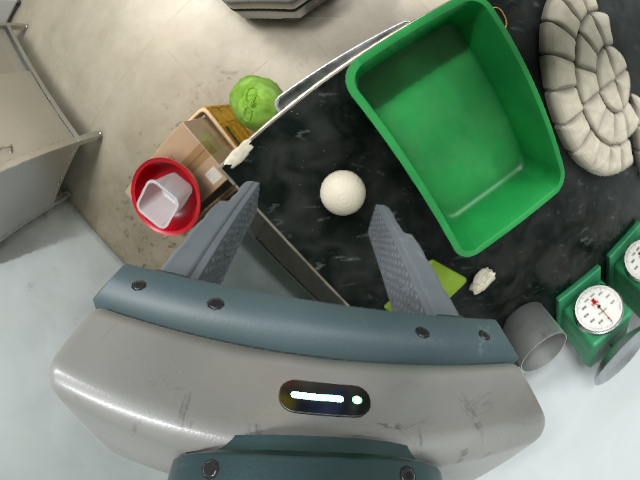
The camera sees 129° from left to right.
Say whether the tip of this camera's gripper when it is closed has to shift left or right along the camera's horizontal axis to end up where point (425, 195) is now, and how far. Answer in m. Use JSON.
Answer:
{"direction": "right", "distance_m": 0.109}

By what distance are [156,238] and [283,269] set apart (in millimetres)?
1163

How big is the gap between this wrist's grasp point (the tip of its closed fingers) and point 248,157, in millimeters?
165

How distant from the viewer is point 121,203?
1302 mm

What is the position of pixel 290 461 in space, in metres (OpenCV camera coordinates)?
(-0.004, 0.033, 0.033)

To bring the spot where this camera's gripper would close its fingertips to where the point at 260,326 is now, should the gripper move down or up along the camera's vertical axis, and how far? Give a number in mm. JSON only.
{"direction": "down", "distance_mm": 45}

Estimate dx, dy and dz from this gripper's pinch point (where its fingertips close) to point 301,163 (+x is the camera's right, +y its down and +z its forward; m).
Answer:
(-0.019, -0.068, 0.123)

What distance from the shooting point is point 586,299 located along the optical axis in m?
0.384

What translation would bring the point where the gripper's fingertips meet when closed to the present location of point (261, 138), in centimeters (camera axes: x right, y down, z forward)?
(-6.6, -9.6, 10.9)

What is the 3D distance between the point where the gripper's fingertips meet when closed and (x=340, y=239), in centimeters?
17.5

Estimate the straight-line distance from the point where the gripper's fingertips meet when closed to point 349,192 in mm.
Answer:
107

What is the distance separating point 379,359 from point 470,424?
0.028m

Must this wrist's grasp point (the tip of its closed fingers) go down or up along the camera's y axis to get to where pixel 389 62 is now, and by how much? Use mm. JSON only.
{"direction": "up", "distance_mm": 175}

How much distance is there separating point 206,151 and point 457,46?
69.8cm

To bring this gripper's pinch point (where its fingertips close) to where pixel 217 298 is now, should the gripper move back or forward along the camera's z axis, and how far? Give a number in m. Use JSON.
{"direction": "back", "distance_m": 0.135}

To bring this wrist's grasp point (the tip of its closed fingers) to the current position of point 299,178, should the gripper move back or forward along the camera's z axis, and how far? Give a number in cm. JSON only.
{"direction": "forward", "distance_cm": 13.2}

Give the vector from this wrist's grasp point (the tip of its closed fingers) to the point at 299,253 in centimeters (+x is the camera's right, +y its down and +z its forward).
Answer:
(-2.5, 4.2, 18.3)

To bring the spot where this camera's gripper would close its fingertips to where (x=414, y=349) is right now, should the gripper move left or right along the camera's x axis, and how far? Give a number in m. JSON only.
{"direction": "right", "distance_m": 0.029}

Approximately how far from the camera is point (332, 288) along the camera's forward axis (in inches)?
16.45

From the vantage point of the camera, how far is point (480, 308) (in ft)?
1.444
